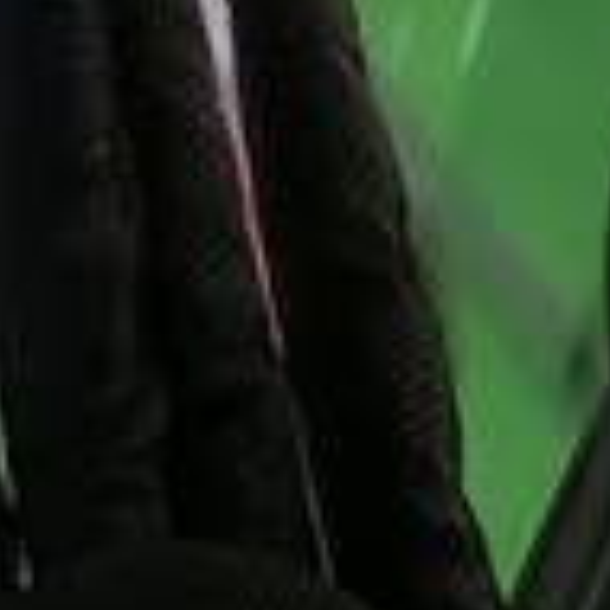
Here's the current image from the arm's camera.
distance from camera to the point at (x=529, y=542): 1.41 meters
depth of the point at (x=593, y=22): 1.22 meters
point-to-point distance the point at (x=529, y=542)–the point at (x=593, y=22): 0.53 meters
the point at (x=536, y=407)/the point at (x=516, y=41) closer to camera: the point at (x=516, y=41)
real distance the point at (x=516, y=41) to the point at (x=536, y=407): 0.40 meters
